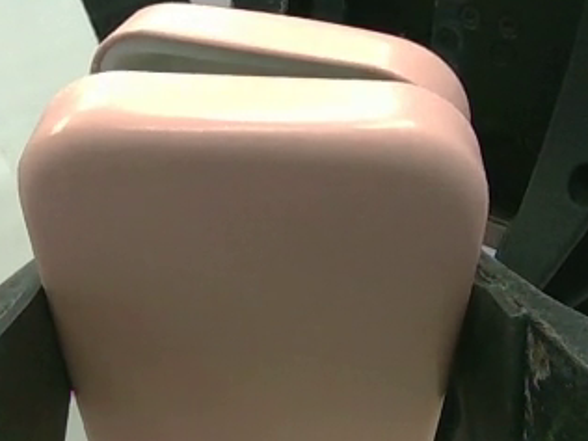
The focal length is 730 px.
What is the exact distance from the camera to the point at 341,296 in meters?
0.114

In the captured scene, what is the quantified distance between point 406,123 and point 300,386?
0.164ft

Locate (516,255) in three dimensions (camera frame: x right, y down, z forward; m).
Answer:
(0.052, 0.008, 0.174)

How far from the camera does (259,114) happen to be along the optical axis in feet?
0.329

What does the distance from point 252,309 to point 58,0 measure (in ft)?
9.089

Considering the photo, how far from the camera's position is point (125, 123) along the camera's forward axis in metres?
0.100

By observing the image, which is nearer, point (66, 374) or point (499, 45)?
point (66, 374)

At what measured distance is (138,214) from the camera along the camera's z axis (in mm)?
105

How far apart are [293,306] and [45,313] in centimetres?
3.9

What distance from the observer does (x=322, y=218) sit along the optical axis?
0.105m

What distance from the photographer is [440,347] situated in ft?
0.397

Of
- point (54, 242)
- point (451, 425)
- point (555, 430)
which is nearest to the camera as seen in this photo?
point (555, 430)

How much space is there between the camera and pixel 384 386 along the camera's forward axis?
4.93 inches

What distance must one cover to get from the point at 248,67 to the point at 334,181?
1.03 inches

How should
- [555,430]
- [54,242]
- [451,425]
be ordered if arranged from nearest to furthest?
[555,430], [54,242], [451,425]

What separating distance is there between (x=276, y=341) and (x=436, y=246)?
0.030 meters

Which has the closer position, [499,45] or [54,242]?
[54,242]

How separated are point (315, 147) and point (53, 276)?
46 millimetres

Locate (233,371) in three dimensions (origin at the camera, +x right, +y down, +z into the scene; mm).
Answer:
(-10, 25, 123)

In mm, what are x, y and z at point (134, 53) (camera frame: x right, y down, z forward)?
(-26, -28, 118)

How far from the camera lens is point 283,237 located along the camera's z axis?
0.107 m

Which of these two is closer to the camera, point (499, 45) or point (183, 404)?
point (183, 404)

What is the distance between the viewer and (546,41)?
6.91 inches
